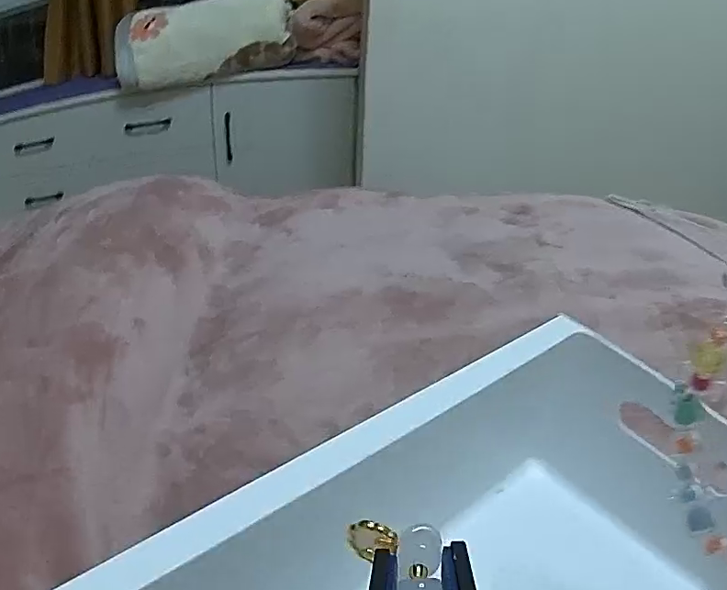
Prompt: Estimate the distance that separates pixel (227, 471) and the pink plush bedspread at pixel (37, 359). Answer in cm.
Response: About 14.6 cm.

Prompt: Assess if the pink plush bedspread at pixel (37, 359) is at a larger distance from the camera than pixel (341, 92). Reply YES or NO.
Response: NO.

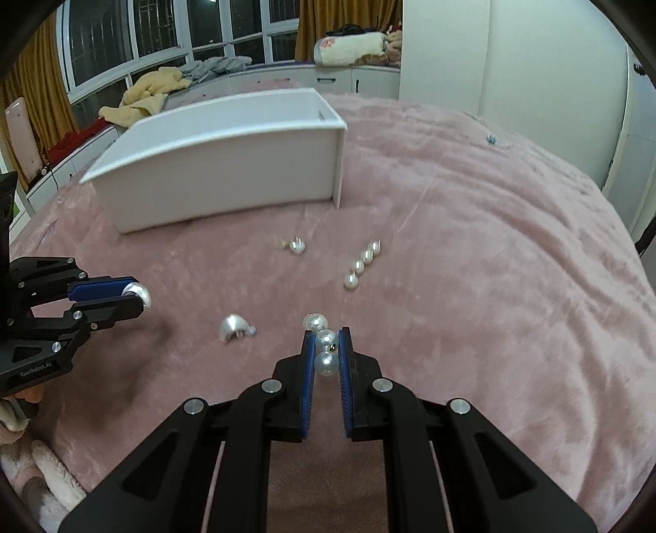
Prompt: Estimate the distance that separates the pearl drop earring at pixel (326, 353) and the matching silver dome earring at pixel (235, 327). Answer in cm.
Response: About 9.6 cm.

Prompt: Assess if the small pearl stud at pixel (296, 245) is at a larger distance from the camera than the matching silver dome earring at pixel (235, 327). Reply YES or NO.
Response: YES.

